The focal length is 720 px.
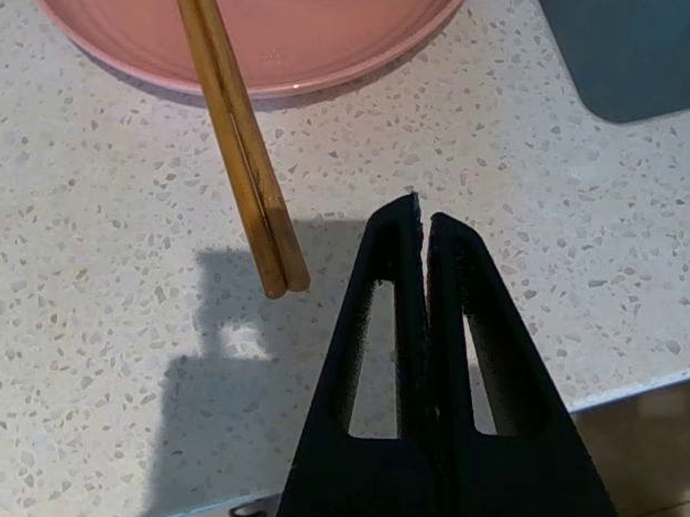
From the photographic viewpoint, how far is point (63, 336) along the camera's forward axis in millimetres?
257

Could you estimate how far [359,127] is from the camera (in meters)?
0.28

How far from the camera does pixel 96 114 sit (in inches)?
11.22

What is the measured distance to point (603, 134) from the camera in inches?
11.01

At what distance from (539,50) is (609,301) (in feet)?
0.35

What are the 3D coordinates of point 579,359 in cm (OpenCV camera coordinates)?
(8.3, 3.6, 25.2)

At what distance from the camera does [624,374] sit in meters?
0.25

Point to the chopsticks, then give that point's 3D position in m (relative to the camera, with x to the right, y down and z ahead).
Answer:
(214,64), at (-0.045, -0.067, 0.246)

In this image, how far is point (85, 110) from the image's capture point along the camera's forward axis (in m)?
0.29

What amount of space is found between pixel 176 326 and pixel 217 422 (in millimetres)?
38

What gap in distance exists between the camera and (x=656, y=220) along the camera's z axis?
0.878 feet

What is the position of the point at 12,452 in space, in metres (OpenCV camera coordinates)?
(-0.113, 0.066, 0.244)

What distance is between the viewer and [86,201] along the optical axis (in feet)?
0.90

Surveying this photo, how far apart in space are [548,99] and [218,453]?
185 millimetres

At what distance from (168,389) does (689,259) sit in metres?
0.20
